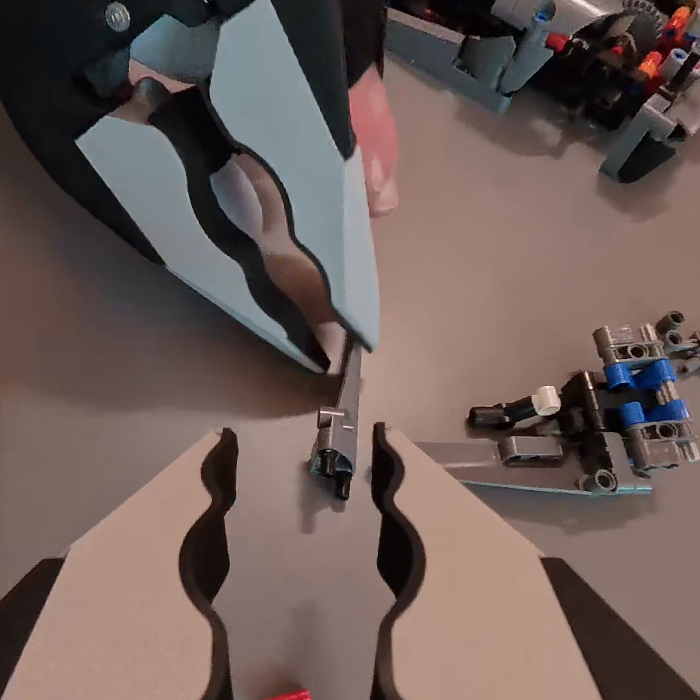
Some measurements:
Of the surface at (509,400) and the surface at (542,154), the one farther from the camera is the surface at (542,154).
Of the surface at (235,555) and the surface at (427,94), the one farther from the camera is the surface at (427,94).
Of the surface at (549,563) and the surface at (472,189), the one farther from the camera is the surface at (472,189).
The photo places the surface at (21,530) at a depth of 17 centimeters.
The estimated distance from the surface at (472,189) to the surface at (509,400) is 10 centimeters.
